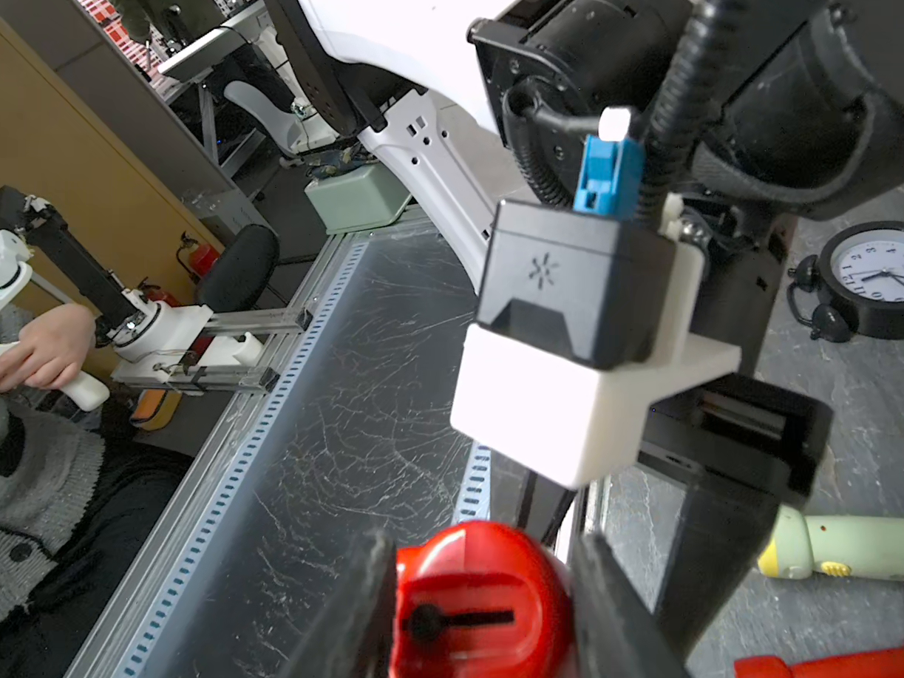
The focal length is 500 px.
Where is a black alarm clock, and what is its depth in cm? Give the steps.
Pixel: (891, 280)
Opposite edges: (879, 222), (884, 338)
Size in pixels = √((884 − 879)² + (338 − 222)²) = 116 px
Real size ≈ 10.7 cm
Depth = focal length × real size / size in pixels = 500 × 10.7 / 116 = 46.1 cm
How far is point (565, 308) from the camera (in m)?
0.091
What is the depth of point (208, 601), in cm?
57.8
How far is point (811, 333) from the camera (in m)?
0.483
